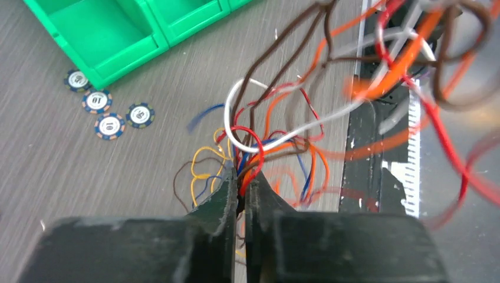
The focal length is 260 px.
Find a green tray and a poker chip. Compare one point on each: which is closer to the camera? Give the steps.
Green tray: pixel (111, 33), depth ≈ 40.5 cm
Poker chip: pixel (109, 123), depth ≈ 36.1 cm
Compare the depths: 36.1 < 40.5
Answer: poker chip
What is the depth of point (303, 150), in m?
0.394
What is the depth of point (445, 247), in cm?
3.2
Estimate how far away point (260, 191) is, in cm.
10.4
